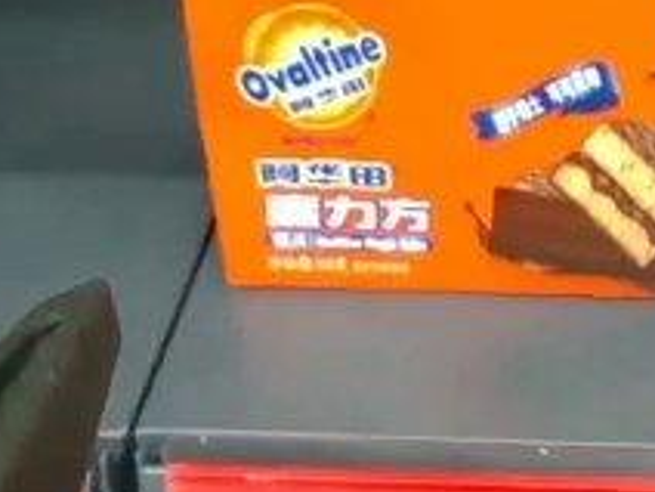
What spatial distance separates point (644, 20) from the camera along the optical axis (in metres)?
0.242

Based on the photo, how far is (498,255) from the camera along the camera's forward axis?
0.927 feet

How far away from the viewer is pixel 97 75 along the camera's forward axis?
44.3 centimetres

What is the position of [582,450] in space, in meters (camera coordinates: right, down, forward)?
(0.063, 0.050, 0.241)

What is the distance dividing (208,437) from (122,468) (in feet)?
0.078

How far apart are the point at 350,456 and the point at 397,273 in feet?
0.206

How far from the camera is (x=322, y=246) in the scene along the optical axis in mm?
289

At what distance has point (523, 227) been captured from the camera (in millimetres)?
277

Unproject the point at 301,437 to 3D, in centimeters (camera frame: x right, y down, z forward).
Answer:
(-0.6, 4.7, 24.9)

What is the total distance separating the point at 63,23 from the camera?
0.493 meters

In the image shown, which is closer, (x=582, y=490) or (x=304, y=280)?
(x=582, y=490)

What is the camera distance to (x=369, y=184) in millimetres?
275

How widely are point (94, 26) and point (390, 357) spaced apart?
11.03 inches

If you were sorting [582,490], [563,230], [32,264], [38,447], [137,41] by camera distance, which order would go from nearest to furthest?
[38,447] < [582,490] < [563,230] < [32,264] < [137,41]

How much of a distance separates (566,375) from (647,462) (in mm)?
33

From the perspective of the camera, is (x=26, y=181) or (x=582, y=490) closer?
(x=582, y=490)

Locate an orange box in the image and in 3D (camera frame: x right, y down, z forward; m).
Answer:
(523, 103), at (0.050, -0.036, 0.257)

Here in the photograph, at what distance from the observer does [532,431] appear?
0.246m
